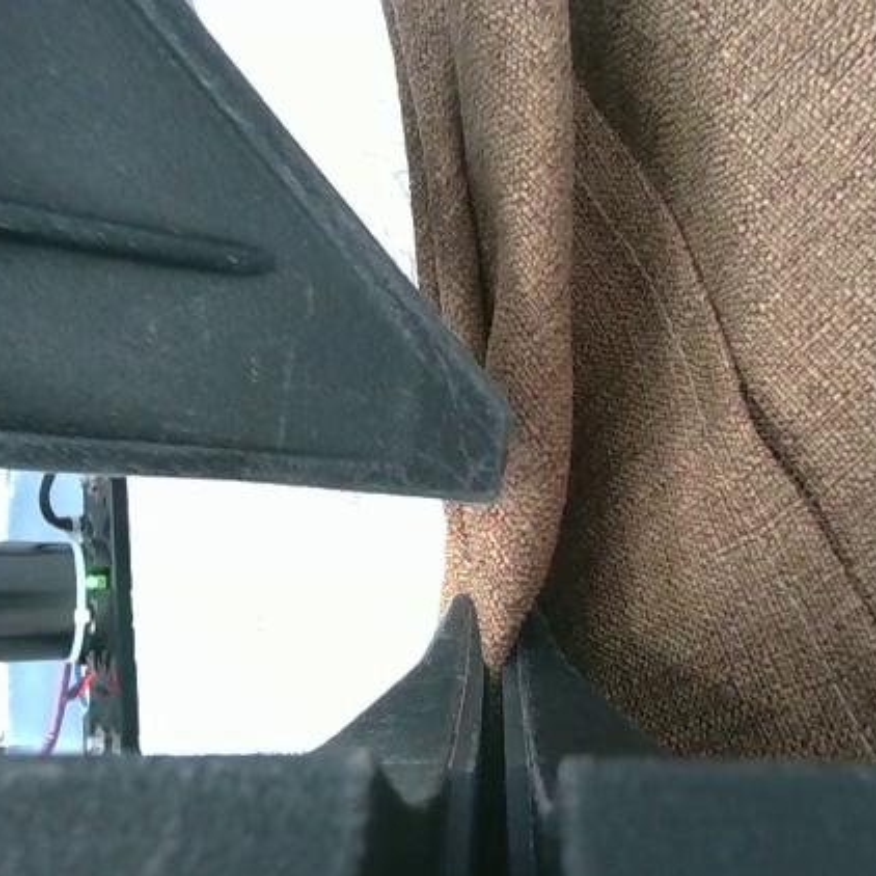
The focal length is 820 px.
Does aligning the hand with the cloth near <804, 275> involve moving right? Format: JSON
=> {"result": true}
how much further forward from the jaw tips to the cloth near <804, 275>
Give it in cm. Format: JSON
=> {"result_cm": 1.2}
